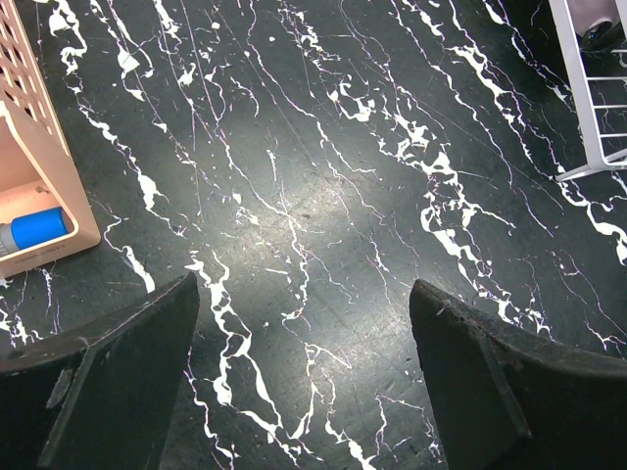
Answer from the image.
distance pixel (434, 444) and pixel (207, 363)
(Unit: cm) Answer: 18.9 cm
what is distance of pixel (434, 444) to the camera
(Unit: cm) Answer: 30.2 cm
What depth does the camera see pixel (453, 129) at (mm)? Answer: 350 mm
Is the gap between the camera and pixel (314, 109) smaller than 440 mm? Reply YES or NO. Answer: YES
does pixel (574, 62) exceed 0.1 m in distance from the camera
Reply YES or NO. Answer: YES
